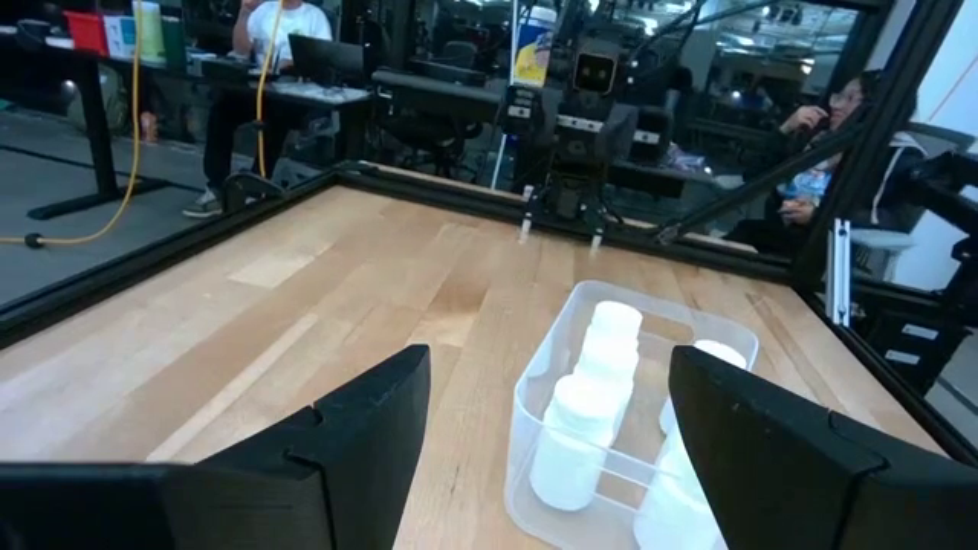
range to the white bottle at 578,417: 11 inches
the white bottle at 578,417 longest visible dimension: 3 inches
